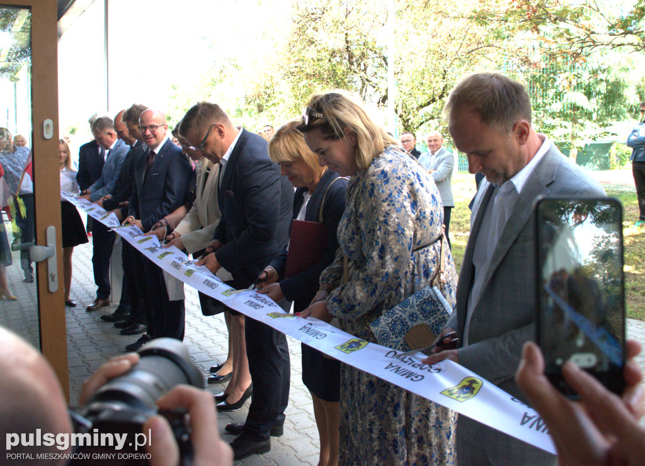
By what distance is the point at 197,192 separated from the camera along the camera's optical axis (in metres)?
4.99

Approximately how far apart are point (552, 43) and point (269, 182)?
736 cm

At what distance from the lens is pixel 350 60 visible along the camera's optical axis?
64.6ft

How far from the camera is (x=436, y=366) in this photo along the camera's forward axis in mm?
2084

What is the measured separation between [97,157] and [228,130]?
475cm

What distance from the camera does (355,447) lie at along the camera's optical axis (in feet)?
8.66

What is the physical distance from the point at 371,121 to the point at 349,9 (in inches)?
711

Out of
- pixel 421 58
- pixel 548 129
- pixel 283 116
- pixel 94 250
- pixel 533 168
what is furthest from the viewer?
pixel 283 116

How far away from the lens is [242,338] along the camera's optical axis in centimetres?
453

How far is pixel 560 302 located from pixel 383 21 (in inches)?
778

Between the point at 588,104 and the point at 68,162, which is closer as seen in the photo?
the point at 68,162

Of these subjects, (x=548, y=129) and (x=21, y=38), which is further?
(x=548, y=129)

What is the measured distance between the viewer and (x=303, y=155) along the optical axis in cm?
320

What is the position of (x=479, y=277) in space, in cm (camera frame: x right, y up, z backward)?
(58, -16, -203)

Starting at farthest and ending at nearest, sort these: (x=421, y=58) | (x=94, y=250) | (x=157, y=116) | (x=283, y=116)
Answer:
(x=283, y=116), (x=421, y=58), (x=94, y=250), (x=157, y=116)

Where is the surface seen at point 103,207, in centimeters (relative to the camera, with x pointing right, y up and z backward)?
(-279, 33, -698)

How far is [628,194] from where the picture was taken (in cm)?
1584

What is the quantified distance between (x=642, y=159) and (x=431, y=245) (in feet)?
35.4

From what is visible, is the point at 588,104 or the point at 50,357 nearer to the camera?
the point at 50,357

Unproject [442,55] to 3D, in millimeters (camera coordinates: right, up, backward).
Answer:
(3844, 5680, -17547)

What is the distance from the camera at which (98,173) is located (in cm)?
802

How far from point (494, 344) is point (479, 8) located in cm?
983

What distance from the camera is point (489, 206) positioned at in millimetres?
2143
